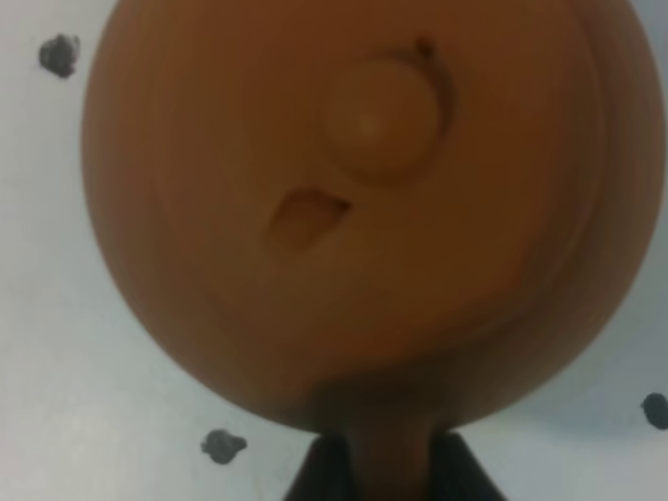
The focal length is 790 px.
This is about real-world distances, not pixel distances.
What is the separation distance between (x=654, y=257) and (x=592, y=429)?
4.5cm

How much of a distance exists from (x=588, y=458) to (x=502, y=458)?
0.02m

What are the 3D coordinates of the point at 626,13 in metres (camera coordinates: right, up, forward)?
(0.067, 0.054, 0.184)

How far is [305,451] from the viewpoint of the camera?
0.20 metres

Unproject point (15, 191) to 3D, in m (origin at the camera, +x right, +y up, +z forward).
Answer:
(-0.075, 0.014, 0.191)

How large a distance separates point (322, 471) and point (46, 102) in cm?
12.6

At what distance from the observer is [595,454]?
0.20m

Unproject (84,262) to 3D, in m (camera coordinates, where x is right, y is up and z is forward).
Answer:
(-0.059, -0.003, 0.192)

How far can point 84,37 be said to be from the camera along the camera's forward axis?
189 millimetres

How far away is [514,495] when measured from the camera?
0.20m

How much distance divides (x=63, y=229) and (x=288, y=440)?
0.07m

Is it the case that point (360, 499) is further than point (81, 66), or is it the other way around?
point (81, 66)

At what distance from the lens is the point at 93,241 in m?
0.19

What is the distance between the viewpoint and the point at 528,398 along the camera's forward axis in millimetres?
195

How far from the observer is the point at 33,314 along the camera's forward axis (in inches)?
7.59

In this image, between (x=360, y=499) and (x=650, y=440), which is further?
(x=650, y=440)

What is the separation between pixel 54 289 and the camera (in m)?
0.19

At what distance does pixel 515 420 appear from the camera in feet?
0.64

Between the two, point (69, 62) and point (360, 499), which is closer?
point (360, 499)

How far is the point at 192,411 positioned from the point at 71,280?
0.04m

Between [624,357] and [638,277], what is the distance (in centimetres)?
2.0
